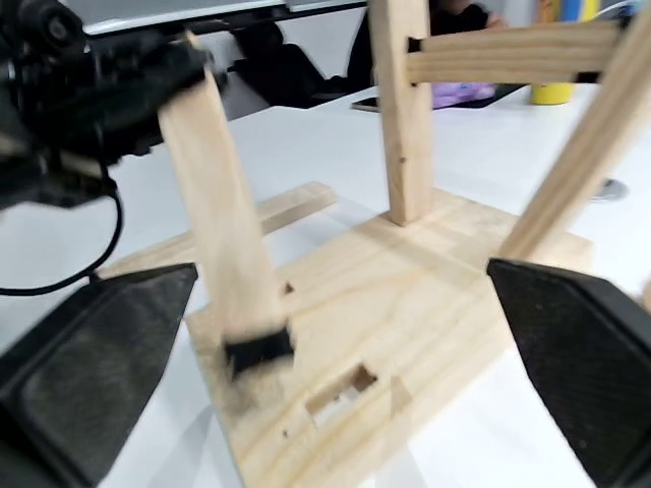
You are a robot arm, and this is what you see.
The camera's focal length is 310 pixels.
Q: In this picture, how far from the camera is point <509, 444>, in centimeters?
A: 13.8cm
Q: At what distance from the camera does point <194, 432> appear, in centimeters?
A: 16.9cm
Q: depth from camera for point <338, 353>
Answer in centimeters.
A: 16.3cm
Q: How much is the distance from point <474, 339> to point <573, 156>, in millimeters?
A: 94mm
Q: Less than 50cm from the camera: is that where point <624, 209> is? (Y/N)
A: Y
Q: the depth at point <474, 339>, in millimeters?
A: 156mm
